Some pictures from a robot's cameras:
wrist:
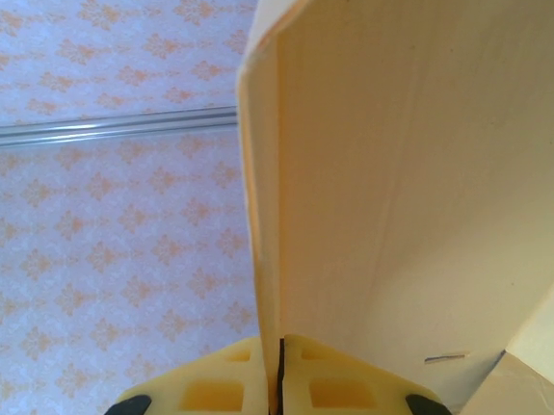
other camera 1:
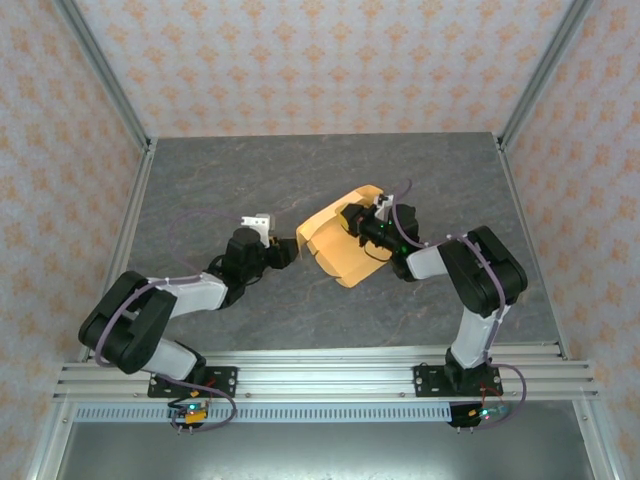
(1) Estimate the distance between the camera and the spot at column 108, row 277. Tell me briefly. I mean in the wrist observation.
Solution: Estimated at 27.9 in.
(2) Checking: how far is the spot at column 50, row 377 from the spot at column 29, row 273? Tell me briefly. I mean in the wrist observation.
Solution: Roughly 7.6 in in a straight line.
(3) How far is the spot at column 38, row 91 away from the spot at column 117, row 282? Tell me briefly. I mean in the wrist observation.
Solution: Around 14.2 in.
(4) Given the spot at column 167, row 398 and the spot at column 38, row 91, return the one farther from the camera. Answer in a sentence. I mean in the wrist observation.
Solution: It would be the spot at column 38, row 91.
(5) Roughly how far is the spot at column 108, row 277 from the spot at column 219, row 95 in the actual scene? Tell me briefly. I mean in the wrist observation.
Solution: Around 16.0 in, point to point.
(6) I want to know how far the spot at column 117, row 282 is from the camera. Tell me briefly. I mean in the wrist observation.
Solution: About 27.8 in from the camera.
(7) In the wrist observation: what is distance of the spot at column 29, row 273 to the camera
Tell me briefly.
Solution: 27.6 in from the camera.
